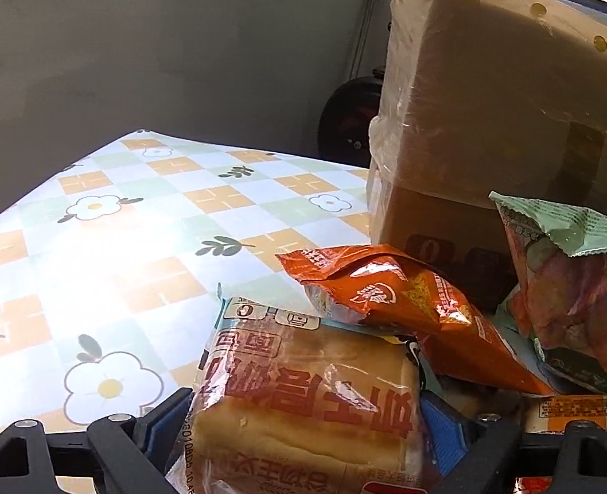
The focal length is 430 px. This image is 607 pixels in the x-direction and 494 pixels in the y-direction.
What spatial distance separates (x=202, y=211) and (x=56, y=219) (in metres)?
0.14

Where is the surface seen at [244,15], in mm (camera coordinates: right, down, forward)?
(-178, -702, 1130)

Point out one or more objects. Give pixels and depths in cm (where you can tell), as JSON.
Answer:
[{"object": "orange pack", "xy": [403, 301]}, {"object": "cardboard box", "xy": [541, 135], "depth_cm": 21.2}, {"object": "wrapped bread loaf", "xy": [305, 412]}, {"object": "flowered tablecloth", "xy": [93, 250], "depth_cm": 30.3}]

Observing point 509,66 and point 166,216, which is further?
point 166,216

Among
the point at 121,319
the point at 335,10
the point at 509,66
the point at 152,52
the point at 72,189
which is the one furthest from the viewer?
the point at 335,10

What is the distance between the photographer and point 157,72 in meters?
1.03

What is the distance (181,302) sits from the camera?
0.874 feet

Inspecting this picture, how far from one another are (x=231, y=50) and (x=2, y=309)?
3.681 feet

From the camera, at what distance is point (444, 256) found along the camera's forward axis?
276 millimetres

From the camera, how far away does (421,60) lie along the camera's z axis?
20.8cm

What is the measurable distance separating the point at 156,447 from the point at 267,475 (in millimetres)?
31

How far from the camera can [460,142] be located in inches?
9.02

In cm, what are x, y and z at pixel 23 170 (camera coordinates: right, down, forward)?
(-69.9, -20.7, 87.6)

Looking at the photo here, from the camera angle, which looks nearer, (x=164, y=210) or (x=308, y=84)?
(x=164, y=210)

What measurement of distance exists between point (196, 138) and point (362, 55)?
29.28 inches

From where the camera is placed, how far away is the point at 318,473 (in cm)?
9.9

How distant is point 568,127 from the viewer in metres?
0.20

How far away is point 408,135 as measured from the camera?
0.769ft
